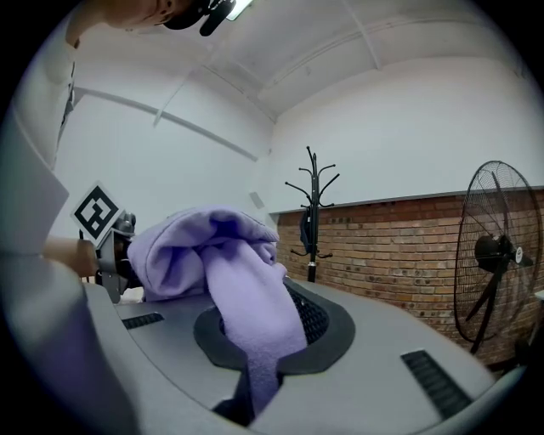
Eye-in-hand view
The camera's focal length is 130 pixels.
Input: At what distance from the camera does the spot at [390, 204] appear?
Output: 78.7 cm
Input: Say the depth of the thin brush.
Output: I don't see the thin brush anywhere in the frame.
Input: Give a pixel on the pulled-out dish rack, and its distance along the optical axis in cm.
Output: I can't tell, because I don't see any pulled-out dish rack.
